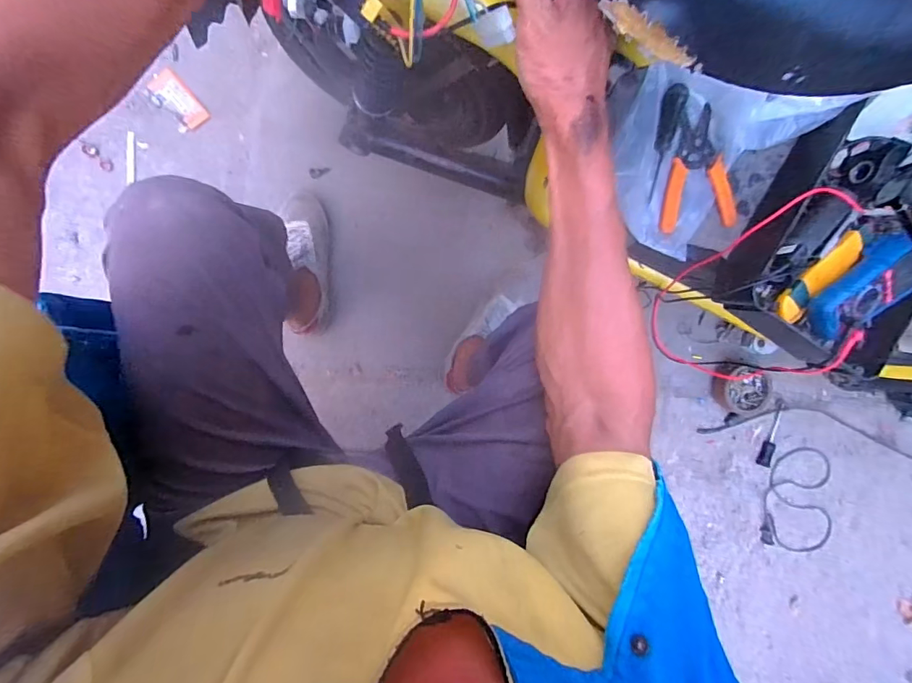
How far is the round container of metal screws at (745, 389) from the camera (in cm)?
97.0
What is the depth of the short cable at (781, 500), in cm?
103.0
